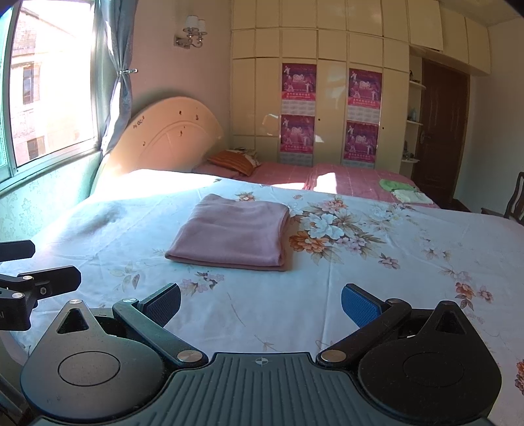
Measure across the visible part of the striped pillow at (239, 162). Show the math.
Physical size ~ 37.4 cm
Edges: (215, 154), (254, 168)
Apparent size = sqrt((254 - 215)**2 + (168 - 154)**2) = 41 px
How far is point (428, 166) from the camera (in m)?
2.75
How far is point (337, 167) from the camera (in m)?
2.14
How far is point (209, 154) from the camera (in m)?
2.19
